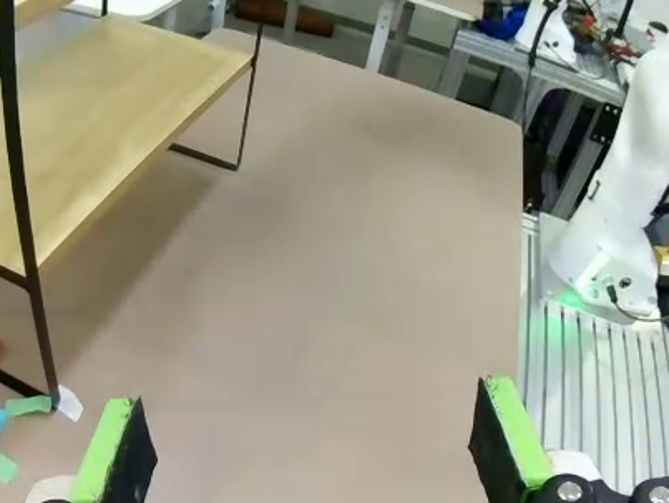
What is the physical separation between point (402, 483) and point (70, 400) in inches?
11.55

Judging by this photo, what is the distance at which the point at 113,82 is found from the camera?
1.834 ft

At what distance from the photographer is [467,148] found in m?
0.941

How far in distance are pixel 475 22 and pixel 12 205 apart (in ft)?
5.911

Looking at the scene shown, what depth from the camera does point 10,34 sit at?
0.249 m

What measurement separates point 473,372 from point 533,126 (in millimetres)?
2036

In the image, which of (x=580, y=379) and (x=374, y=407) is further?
(x=580, y=379)

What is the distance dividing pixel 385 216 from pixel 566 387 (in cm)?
36.2

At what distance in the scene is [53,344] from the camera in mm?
510

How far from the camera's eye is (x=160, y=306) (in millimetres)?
575

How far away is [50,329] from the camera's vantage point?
520mm

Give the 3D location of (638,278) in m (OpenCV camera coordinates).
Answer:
(0.510, 0.048, 0.926)

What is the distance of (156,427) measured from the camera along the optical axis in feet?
1.572

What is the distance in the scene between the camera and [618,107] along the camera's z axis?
1.858 metres

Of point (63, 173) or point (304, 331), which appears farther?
point (304, 331)

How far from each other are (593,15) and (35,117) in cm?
252.3

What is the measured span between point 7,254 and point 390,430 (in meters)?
0.357

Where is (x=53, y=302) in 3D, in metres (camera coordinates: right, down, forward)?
(-0.272, 0.053, 0.543)

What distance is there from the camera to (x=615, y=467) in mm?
716

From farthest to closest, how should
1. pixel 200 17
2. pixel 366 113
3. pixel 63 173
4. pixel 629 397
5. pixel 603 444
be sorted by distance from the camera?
pixel 200 17 > pixel 366 113 > pixel 629 397 > pixel 603 444 > pixel 63 173

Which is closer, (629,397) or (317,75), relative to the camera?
(629,397)

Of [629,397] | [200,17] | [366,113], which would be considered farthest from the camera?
[200,17]

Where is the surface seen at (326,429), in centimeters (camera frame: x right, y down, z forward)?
(-0.5, 15.7, 51.9)
